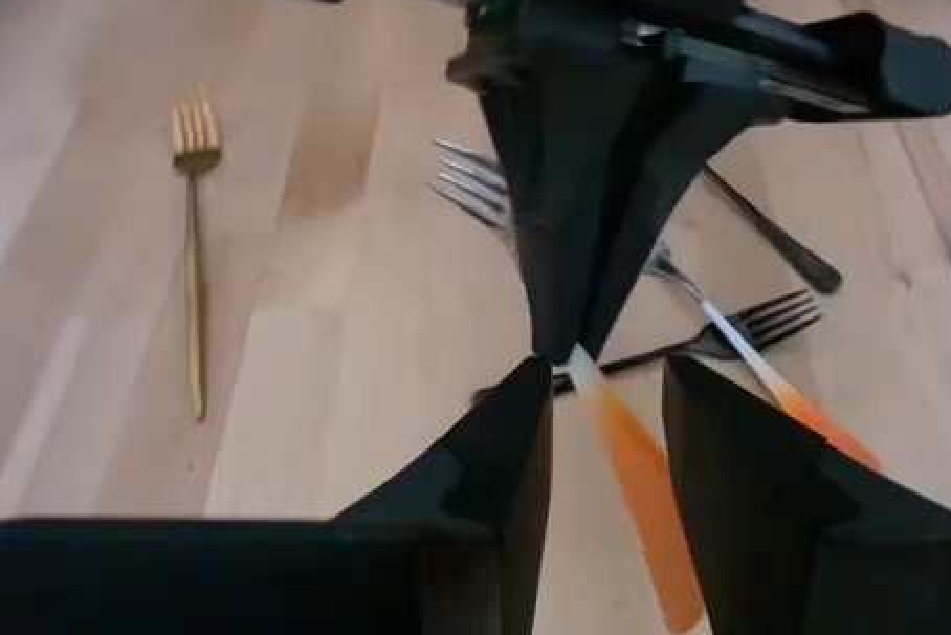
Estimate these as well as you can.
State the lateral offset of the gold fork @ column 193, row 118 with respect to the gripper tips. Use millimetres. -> 229 millimetres to the left
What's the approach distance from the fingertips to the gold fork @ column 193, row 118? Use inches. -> 13.0 inches
